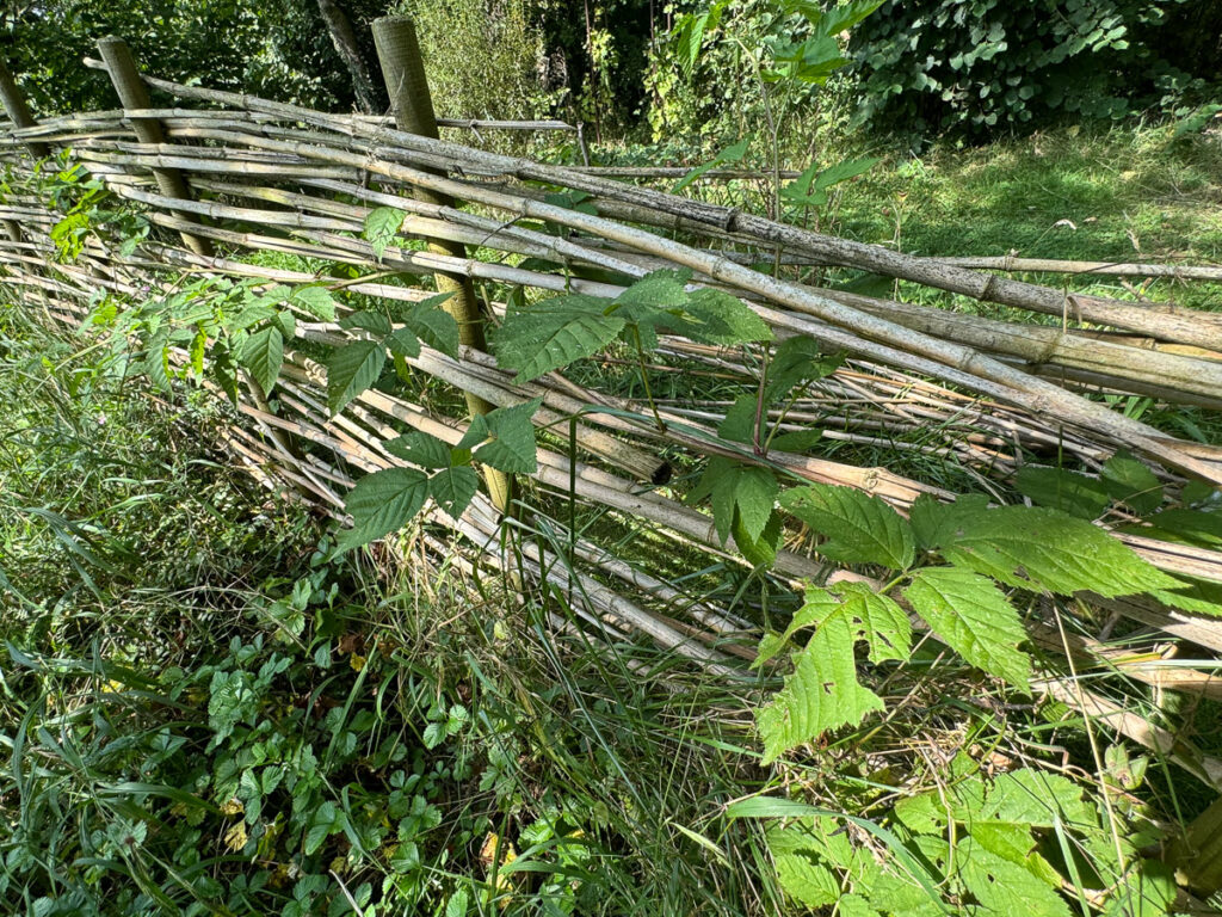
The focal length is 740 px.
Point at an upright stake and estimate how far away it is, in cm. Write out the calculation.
Position in the image: (425, 125)
Endpoints: (393, 16), (506, 508)
Span in the image = √((506 − 393)² + (508 − 16)²) = 505 px
Physical span ≈ 80.0 cm
Depth = focal length × physical span / span in the image = 740 × 80.0 / 505 = 117.2 cm
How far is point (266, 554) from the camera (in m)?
1.649
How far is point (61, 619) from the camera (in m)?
1.471
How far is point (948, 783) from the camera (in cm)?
87.5
